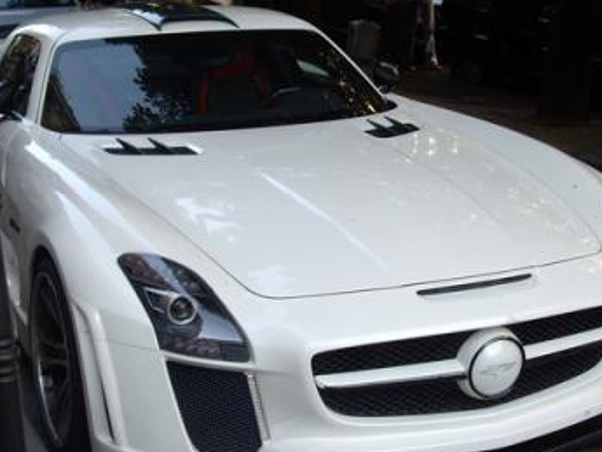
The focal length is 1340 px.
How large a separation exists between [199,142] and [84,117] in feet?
1.81

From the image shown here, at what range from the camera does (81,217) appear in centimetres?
465

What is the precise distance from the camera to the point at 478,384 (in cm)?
409

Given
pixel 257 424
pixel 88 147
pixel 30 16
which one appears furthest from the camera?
pixel 30 16

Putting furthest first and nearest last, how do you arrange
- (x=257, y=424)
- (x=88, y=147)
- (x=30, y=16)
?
1. (x=30, y=16)
2. (x=88, y=147)
3. (x=257, y=424)

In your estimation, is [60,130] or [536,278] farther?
[60,130]

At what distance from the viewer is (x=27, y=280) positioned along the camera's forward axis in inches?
196

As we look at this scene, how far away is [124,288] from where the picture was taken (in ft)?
13.9

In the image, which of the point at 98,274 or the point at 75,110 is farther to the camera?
the point at 75,110

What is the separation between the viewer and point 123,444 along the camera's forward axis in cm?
418

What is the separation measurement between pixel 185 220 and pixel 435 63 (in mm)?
13319

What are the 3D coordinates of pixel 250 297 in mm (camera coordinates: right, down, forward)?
(-156, 220, 4108)

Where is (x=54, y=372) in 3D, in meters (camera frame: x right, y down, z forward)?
(-0.87, 0.52, 4.73)

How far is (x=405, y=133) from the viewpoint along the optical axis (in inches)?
225

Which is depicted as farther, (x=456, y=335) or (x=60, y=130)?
(x=60, y=130)

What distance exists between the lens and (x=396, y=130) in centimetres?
576

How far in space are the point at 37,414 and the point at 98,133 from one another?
3.93 ft

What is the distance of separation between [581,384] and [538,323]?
11.2 inches

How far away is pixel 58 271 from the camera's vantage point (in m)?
4.53

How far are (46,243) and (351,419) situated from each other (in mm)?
1338

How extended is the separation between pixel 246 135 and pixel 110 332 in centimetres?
161

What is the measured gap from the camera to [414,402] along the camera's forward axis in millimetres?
4128

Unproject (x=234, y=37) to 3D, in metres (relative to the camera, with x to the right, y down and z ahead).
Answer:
(-0.30, -0.86, 6.13)
